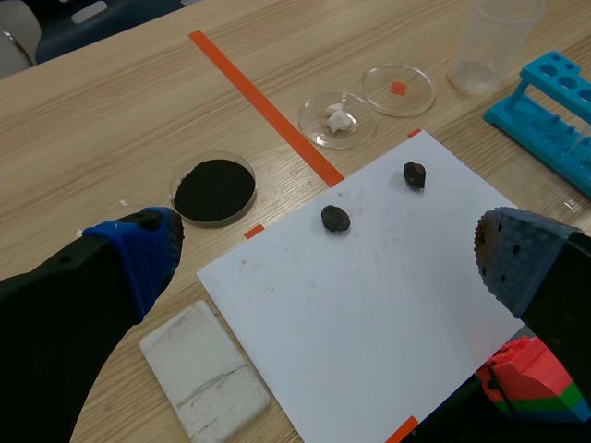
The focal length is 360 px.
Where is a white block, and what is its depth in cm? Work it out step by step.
Position in the image: (205, 382)
Endpoints: (168, 399), (239, 352)
Apparent size = √((239 − 168)² + (399 − 352)²) = 85 px
Real size ≈ 6.1 cm
Distance = focal length × real size ÷ apparent size = 360 × 6.1 ÷ 85 = 25.8 cm
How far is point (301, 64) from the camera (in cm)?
47.6
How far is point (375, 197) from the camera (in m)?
0.372
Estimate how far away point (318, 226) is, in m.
0.356
